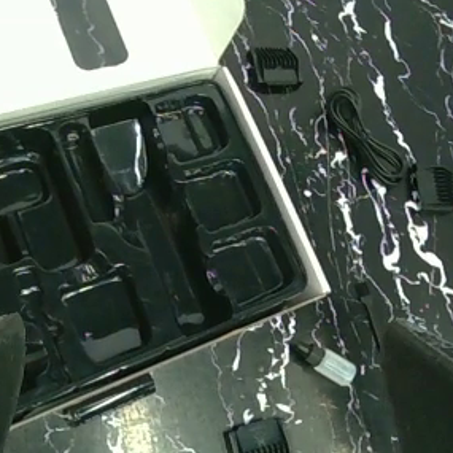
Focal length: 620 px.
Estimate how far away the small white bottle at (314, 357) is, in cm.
51.0
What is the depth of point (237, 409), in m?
0.498
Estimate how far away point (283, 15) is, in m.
0.626
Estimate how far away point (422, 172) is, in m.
0.614
